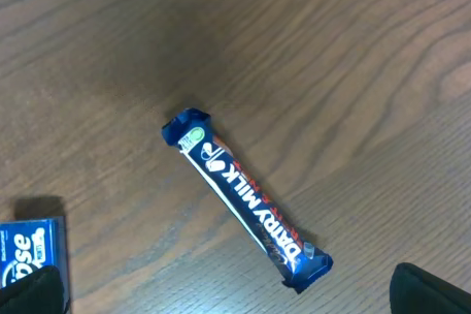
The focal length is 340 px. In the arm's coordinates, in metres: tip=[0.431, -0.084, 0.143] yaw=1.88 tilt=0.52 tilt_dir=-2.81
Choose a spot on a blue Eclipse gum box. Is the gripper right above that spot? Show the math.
Blue Eclipse gum box: at (31, 239)
Where the gripper would land: (225, 235)
Offset right in the picture ≈ -0.132 m
Offset up in the picture ≈ -0.002 m
Picture right, in the arm's axes = (cos(yaw), sin(yaw)) = (cos(1.88), sin(1.88)) = (-0.304, 0.953)
Picture up, in the arm's axes = (-sin(yaw), cos(yaw)) = (-0.953, -0.304)
Move = offset right * picture right + offset up * picture up = -0.132 * (-0.304, 0.953) + (-0.002) * (-0.953, -0.304) = (0.042, -0.125) m
New position = tip + move = (0.431, -0.084) + (0.042, -0.125) = (0.473, -0.209) m
Length of the move = sqrt(0.042^2 + (-0.125)^2) = 0.132 m
Lined up (within 0.02 m)? 0.132 >= 0.02, so no
